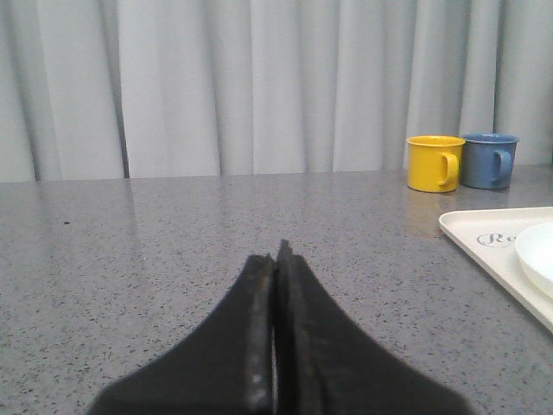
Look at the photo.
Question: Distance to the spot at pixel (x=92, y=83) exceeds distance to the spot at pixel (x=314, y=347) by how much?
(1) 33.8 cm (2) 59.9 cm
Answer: 2

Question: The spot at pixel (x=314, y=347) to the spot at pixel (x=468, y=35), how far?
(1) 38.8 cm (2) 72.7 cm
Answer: 2

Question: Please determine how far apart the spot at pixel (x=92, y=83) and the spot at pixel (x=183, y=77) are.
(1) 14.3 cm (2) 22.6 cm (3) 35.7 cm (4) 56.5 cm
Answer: 1

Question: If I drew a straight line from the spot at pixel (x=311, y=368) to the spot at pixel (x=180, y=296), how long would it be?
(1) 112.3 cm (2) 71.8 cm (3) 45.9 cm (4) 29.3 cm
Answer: 4

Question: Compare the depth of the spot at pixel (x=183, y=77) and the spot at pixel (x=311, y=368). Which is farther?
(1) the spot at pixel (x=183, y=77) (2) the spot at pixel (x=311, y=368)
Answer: 1

